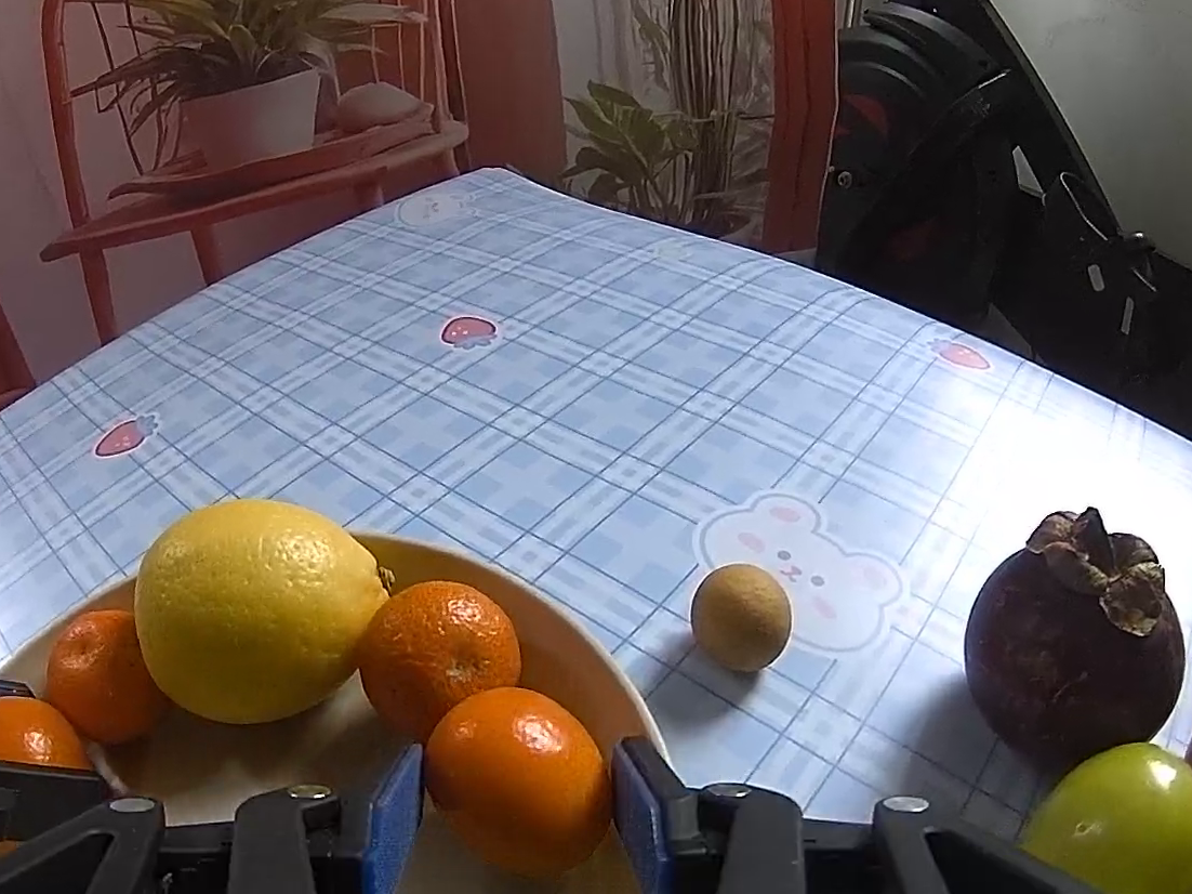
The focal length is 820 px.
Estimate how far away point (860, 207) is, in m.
0.994
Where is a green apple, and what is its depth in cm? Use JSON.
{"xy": [1124, 831], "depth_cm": 11.9}
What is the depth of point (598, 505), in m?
0.255
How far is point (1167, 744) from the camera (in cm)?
16.7
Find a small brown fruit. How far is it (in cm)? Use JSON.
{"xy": [738, 615], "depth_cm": 19.3}
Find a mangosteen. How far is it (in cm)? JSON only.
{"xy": [1074, 647], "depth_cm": 14.4}
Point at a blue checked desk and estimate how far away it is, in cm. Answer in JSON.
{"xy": [627, 385], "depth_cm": 30.3}
